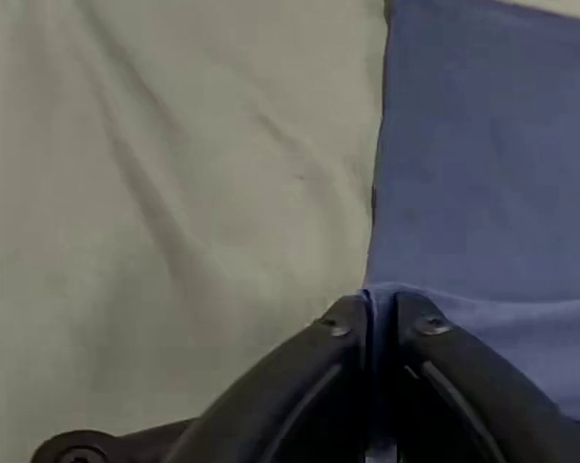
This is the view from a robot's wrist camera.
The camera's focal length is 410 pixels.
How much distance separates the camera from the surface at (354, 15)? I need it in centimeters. About 22.5 centimetres.
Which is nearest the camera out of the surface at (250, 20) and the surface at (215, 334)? Should be the surface at (215, 334).
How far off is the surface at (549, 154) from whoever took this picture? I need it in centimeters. I'd say 18.1 centimetres.
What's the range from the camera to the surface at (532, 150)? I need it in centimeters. Depth: 18.3 centimetres.
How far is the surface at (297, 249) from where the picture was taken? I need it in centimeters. Its depth is about 17.9 centimetres.
